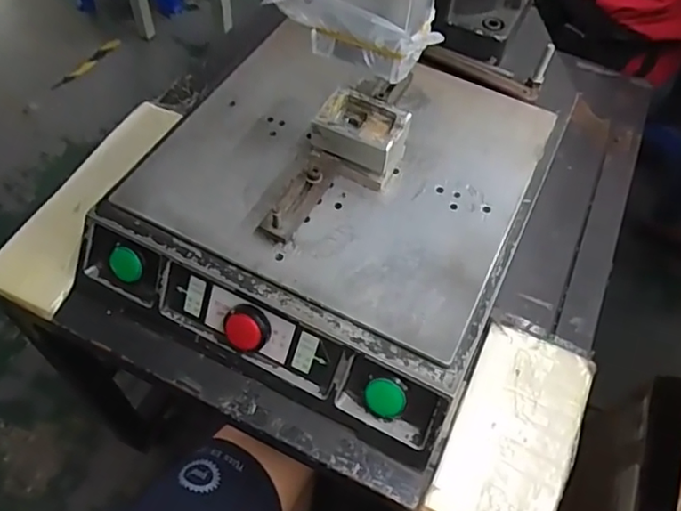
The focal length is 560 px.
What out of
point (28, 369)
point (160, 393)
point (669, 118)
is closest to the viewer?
point (160, 393)

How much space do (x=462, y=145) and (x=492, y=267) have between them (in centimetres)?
15.0

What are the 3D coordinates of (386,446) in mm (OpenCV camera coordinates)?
(41, 170, 500)

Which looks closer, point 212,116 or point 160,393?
point 212,116

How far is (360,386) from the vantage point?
20.05 inches

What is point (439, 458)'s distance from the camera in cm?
49.9

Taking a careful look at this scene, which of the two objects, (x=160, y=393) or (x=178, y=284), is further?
(x=160, y=393)

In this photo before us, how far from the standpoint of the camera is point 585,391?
0.533m

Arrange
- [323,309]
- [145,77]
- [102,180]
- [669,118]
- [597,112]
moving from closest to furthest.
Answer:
1. [323,309]
2. [102,180]
3. [597,112]
4. [669,118]
5. [145,77]

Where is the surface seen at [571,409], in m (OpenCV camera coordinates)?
(0.215, 0.143, 0.523)

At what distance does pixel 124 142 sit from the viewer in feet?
2.146

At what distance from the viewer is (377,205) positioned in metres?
0.548

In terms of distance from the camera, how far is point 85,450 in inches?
42.80

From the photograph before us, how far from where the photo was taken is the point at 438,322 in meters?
0.484

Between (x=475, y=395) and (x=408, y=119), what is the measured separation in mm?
268

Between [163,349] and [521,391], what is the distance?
0.346 m

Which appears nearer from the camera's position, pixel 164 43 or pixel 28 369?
pixel 28 369

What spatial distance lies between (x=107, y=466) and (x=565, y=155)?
3.298 ft

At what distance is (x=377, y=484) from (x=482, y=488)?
0.091 m

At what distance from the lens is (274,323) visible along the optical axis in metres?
0.504

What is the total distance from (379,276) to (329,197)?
0.096 metres

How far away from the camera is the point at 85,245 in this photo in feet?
1.764

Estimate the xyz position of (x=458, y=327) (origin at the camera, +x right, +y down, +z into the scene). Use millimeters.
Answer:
(101, 62, 484)
